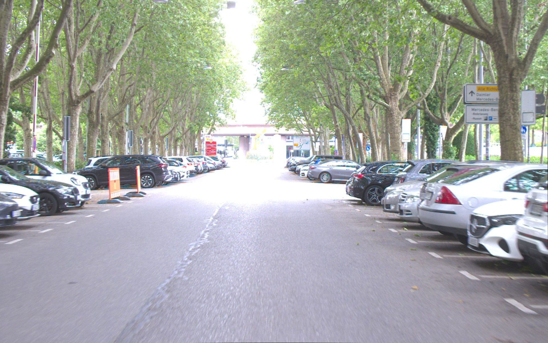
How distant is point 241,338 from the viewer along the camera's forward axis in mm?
7868

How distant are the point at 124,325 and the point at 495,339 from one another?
10.3 ft

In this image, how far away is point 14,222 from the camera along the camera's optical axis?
18.1m

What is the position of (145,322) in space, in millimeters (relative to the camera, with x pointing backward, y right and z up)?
(-8636, -1119, -1351)

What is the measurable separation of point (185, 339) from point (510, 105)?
2453 centimetres

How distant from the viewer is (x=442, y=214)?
1564cm

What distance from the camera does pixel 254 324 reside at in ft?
28.4

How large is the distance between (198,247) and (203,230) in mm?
3939

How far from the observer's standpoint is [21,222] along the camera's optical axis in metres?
18.6

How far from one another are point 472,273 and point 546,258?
1.89m

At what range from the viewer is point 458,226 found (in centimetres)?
1547

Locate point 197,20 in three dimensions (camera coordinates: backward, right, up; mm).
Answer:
(-50772, -3863, 7604)

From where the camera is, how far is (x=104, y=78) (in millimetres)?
59144

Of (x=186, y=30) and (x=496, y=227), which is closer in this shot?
(x=496, y=227)

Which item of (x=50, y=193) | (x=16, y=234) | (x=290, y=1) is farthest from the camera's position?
(x=290, y=1)

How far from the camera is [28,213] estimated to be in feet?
61.6

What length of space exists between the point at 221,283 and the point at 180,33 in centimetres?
4518

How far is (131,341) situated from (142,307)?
174cm

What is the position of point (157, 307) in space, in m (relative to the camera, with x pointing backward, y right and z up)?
(-9.59, -1.13, -1.36)

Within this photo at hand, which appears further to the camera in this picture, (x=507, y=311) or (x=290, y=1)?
(x=290, y=1)

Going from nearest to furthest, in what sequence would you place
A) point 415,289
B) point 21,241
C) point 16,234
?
point 415,289 < point 21,241 < point 16,234

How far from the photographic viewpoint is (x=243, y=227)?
20813mm
